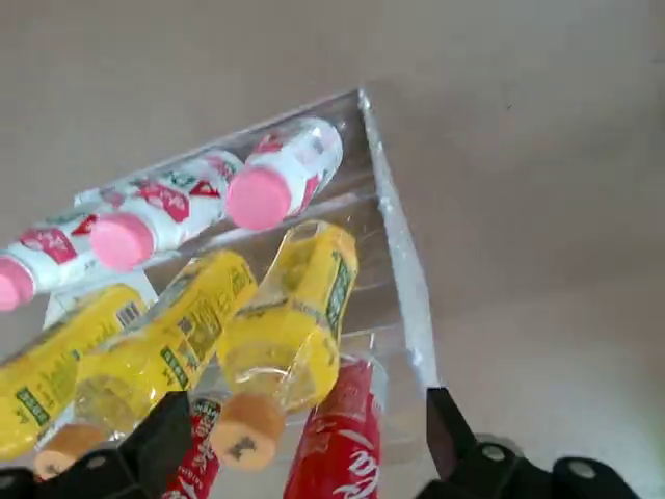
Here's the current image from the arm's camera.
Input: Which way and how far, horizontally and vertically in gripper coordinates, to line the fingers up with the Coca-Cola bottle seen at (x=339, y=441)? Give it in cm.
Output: The sideways and vertical offset from the gripper's axis to the Coca-Cola bottle seen at (x=339, y=441) is 1.1 cm to the right and 6.0 cm down.
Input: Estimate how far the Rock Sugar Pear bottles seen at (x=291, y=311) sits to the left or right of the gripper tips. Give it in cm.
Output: For the Rock Sugar Pear bottles seen at (x=291, y=311): 1.4 cm to the left.
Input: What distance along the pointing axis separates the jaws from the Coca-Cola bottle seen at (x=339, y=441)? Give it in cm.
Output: About 6.4 cm along the axis.
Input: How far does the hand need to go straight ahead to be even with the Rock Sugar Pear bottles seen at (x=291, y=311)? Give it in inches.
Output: Around 2.4 in to go.
